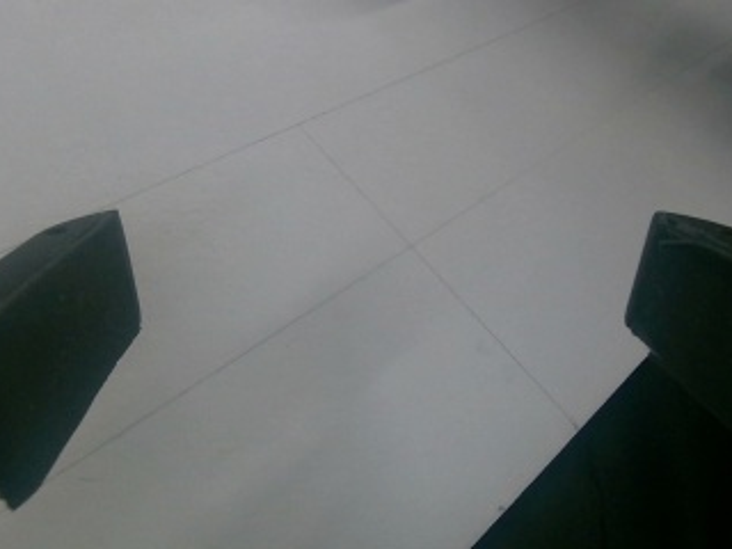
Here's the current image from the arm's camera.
Operator: Which sits further from the lens, the point at column 515, row 408 or the point at column 481, row 99?
[1] the point at column 515, row 408 [2] the point at column 481, row 99
Robot: [2] the point at column 481, row 99
